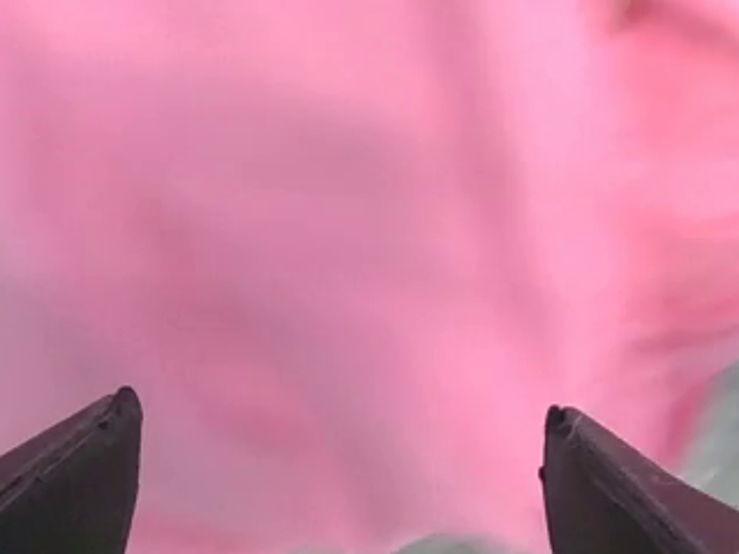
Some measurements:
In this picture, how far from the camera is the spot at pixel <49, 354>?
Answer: 0.259 meters
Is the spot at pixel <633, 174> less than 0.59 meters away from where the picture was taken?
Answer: Yes
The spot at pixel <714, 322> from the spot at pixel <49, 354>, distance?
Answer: 0.203 meters
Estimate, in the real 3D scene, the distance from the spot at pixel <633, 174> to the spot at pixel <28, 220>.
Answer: 0.168 meters
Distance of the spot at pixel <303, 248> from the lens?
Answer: 0.267 meters
